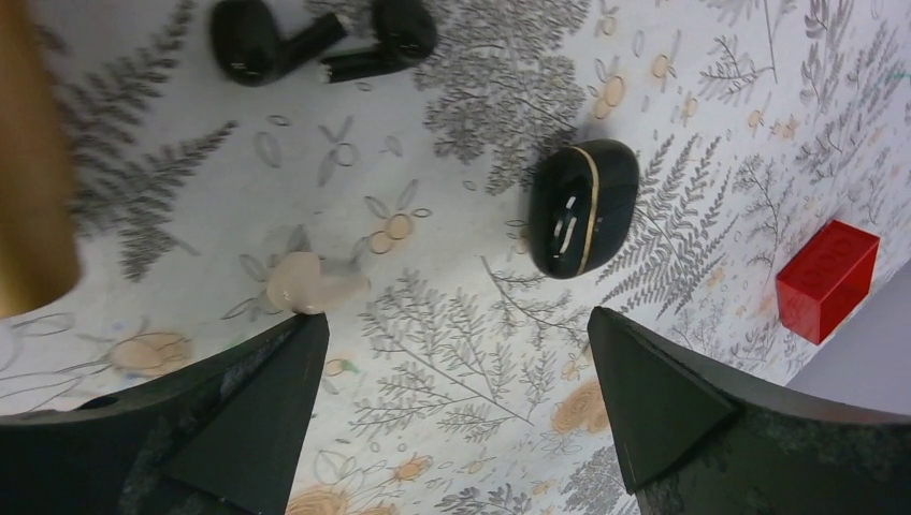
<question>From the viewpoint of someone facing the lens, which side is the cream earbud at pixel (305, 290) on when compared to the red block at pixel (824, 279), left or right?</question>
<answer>right</answer>
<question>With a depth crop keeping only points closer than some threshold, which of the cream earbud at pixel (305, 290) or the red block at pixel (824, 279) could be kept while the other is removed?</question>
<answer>the cream earbud</answer>
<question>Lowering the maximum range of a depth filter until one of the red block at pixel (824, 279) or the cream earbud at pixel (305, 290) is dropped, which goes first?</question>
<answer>the red block</answer>
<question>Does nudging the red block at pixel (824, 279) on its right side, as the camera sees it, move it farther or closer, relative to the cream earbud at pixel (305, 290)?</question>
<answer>closer</answer>
